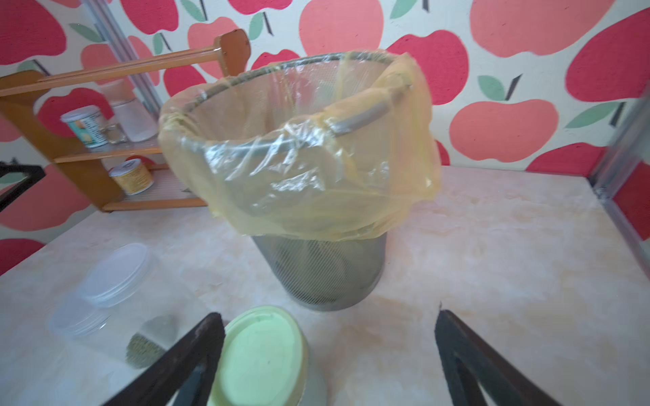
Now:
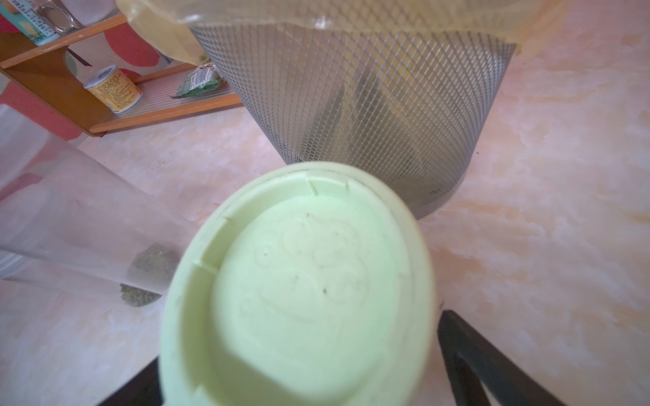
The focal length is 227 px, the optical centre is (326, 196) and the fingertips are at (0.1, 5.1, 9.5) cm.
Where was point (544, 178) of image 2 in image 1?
[421, 284]
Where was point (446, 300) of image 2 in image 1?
[359, 361]
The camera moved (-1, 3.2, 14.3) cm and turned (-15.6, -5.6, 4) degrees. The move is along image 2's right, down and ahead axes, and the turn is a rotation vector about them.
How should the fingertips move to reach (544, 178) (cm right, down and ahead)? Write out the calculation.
Same point in image 1: (421, 284)
Lens distortion: small
Without the rotation = (421, 284) rotated by (15.6, 5.6, -4) degrees = (445, 213)
Parallax in x = 445 − 544 = -99 px
Pixels from centre = 445 − 326 = 119 px
Depth = (focal length × move right − pixels from centre × move ahead) ÷ parallax = (227 × (-1) − 119 × 14.3) ÷ (-99) = (-227 − 1701.7) ÷ (-99) = -1928.7 ÷ (-99) = 19.5 cm
Right of the camera = (x − centre x) × depth ÷ focal length = (544 − 326) × 19.5 ÷ 227 = 18.7 cm
Down from the camera = (y − centre y) × depth ÷ focal length = (178 − 196) × 19.5 ÷ 227 = -1.5 cm
From the fingertips = (right, down, depth) − fingertips = (18.7, -1.5, 19.5) − (0.1, 5.1, 9.5) = (18.6, -6.6, 10.0) cm
Would the fingertips close on that exact spot? no
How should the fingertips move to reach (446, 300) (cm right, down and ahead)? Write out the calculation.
Same point in image 1: (359, 361)
Lens distortion: small
Without the rotation = (359, 361) rotated by (15.6, 5.6, -4) degrees = (384, 280)
Parallax in x = 384 − 446 = -62 px
Pixels from centre = 384 − 326 = 58 px
Depth = (focal length × move right − pixels from centre × move ahead) ÷ parallax = (227 × (-1) − 58 × 14.3) ÷ (-62) = (-227 − 829.4) ÷ (-62) = -1056.4 ÷ (-62) = 17.0 cm
Right of the camera ≈ 8.9 cm
Down from the camera ≈ 7.3 cm
From the fingertips = (right, down, depth) − fingertips = (8.9, 7.3, 17.0) − (0.1, 5.1, 9.5) = (8.8, 2.2, 7.5) cm
Would the fingertips close on that exact spot? no
